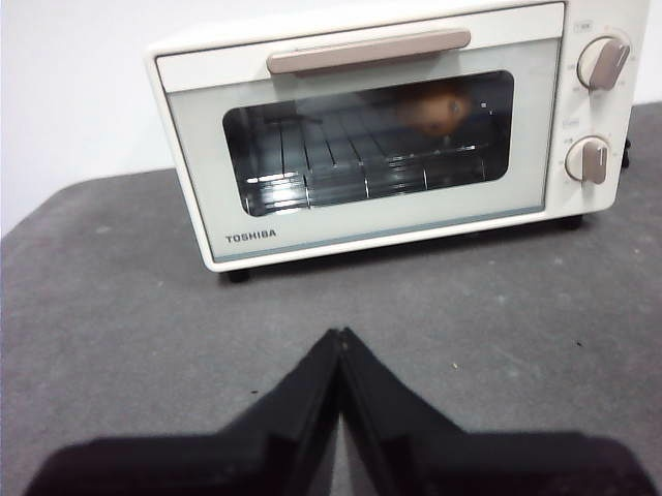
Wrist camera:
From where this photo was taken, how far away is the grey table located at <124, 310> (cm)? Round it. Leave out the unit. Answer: 41
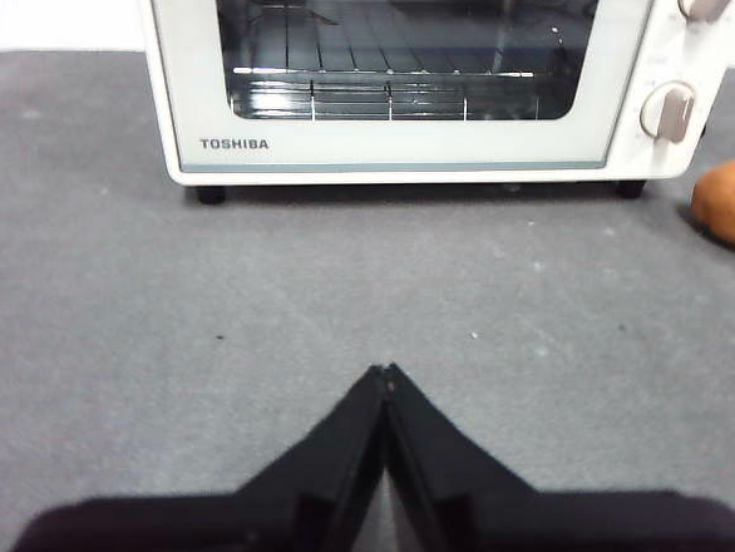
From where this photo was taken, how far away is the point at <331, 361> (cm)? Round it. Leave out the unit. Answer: 28
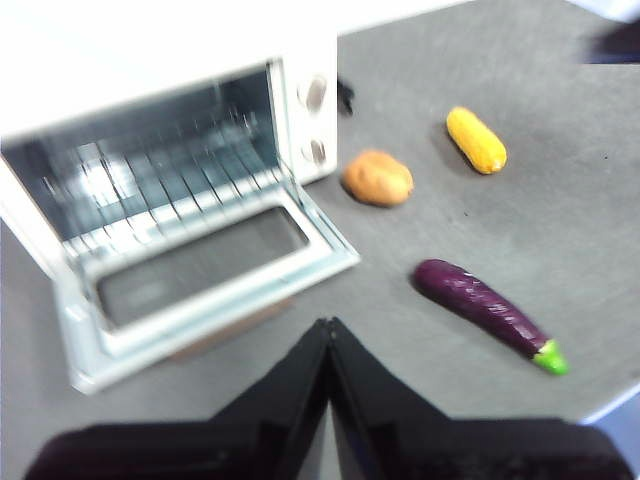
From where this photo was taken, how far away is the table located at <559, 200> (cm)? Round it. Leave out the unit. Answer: 59
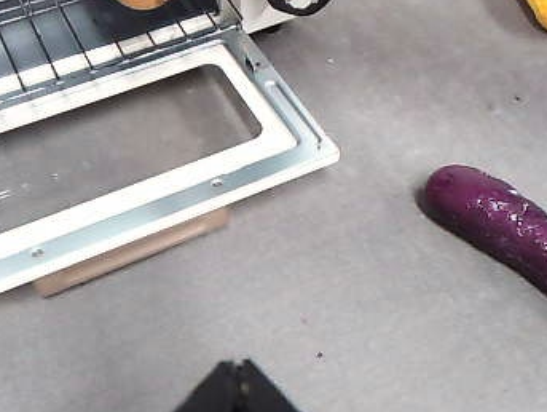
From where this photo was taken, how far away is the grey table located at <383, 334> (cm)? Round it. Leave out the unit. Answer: 46
